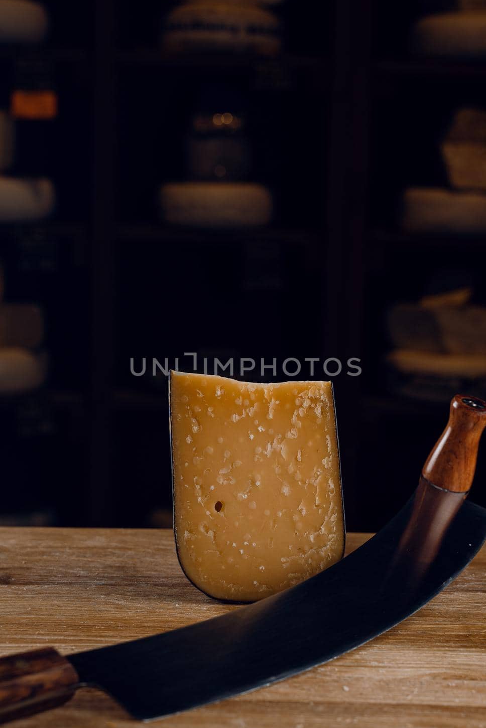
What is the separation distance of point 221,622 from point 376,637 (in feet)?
0.35

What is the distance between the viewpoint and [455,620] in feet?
1.77

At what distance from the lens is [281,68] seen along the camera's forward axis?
1.57 metres

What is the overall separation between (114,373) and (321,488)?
1.15 m

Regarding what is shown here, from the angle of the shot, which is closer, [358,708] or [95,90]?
[358,708]

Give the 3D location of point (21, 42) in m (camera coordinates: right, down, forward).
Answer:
(-0.46, -0.67, 1.57)

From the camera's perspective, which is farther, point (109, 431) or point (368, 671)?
point (109, 431)

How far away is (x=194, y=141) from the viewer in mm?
1589

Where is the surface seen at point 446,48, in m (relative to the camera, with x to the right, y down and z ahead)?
(0.42, -0.65, 1.56)

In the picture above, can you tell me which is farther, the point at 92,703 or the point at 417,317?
the point at 417,317

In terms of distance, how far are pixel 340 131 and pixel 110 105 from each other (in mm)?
478

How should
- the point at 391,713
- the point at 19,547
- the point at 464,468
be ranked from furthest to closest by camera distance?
the point at 19,547, the point at 464,468, the point at 391,713

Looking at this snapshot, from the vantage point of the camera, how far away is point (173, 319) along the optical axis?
5.91ft

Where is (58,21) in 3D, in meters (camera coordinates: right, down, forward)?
(-0.42, -0.79, 1.74)

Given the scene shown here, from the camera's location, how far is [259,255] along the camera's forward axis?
1669mm

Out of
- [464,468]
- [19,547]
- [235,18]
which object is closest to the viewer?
[464,468]

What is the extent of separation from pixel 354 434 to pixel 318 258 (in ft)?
1.29

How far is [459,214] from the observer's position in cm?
158

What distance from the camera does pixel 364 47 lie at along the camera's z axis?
1.54 m

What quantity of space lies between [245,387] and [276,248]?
111cm

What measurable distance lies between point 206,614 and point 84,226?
122 centimetres

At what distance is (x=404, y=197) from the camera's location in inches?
63.7

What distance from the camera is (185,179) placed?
5.51 ft
